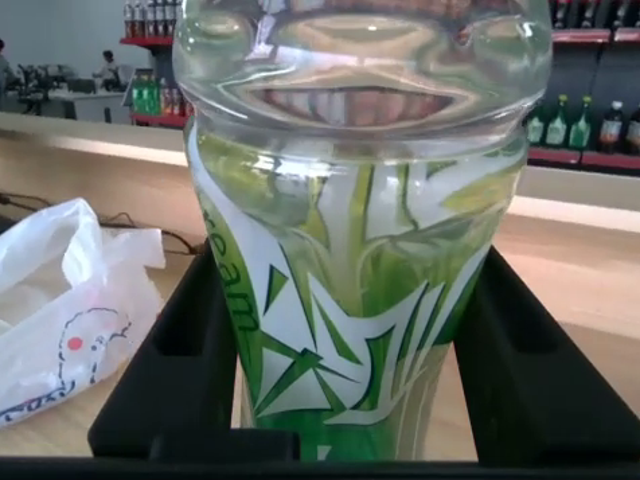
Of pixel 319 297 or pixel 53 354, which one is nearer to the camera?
pixel 319 297

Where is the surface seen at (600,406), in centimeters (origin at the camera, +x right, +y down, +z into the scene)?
(4.4, 2.6, 6.9)

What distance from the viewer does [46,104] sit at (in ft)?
12.784

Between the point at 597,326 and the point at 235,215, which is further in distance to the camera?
the point at 597,326

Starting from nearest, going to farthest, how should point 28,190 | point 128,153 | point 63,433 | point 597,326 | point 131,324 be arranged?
point 63,433 < point 131,324 < point 597,326 < point 128,153 < point 28,190

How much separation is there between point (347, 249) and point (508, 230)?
49.6 cm

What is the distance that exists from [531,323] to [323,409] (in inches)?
1.74

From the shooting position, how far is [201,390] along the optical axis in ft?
0.238

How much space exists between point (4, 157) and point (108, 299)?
2.442 ft

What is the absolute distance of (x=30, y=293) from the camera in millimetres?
523

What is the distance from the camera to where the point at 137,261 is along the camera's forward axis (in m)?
0.502

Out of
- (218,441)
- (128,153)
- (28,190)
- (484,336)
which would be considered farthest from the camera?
(28,190)

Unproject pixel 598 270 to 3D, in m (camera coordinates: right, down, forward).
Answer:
(0.306, 0.035, 0.491)

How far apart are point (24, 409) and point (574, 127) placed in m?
1.878

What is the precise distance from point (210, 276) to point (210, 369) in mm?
27

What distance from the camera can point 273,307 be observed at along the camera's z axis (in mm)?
79

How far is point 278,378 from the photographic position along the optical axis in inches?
3.45

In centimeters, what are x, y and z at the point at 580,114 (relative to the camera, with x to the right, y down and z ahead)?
(97.5, -46.9, 167.8)

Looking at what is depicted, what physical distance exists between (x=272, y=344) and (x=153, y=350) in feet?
0.071

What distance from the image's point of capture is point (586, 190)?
45.0 cm

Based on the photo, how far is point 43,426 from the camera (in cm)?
36.8

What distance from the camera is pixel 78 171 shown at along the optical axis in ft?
2.752

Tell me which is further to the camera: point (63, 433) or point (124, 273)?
point (124, 273)
